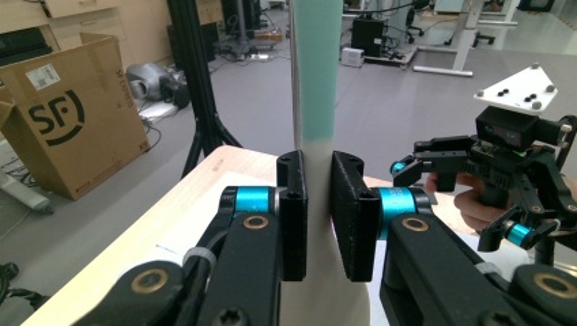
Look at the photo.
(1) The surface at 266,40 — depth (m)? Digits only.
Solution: 4.0
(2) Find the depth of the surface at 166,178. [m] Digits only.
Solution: 1.7
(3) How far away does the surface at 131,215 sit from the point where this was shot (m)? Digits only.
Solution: 1.4
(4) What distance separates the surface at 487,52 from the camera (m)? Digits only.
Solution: 3.5
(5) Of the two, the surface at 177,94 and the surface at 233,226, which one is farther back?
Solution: surface at 177,94
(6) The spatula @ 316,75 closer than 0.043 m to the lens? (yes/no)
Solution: no
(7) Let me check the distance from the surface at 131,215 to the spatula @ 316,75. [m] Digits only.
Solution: 1.6
